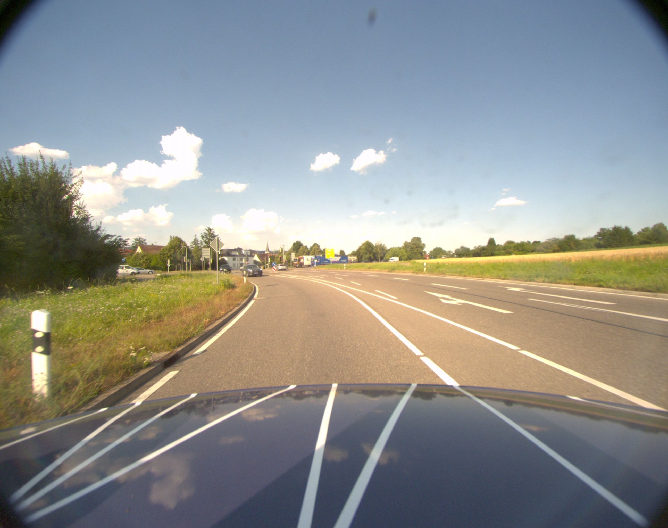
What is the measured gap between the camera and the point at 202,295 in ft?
31.9

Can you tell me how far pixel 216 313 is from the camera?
731 centimetres

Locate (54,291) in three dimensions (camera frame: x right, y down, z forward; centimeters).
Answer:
(-1681, 148, 1404)

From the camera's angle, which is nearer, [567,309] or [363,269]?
[567,309]

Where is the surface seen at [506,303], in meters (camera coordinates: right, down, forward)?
(5.83, 1.26, 8.00)

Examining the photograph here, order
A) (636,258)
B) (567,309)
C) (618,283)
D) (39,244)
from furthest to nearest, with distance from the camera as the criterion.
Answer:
(636,258), (39,244), (618,283), (567,309)

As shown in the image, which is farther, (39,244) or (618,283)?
(39,244)

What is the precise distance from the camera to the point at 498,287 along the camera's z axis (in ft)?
39.8

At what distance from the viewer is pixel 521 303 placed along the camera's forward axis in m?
7.83

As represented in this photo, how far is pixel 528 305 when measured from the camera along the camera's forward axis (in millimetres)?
7424

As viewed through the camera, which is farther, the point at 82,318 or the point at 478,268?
the point at 478,268

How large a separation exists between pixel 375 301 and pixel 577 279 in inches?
362

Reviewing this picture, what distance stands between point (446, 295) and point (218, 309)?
29.8 ft

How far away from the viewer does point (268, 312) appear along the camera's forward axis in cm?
834

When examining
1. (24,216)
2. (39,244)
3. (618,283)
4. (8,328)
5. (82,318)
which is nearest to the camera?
(8,328)

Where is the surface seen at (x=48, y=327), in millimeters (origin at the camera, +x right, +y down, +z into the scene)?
(-6073, 1291, 4969)

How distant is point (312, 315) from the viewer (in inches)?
293

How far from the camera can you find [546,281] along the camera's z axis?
1102 centimetres

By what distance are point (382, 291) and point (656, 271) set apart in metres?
11.0

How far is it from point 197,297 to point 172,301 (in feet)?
4.53

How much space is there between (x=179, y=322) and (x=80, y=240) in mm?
16886

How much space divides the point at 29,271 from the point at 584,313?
930 inches

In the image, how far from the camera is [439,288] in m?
12.8
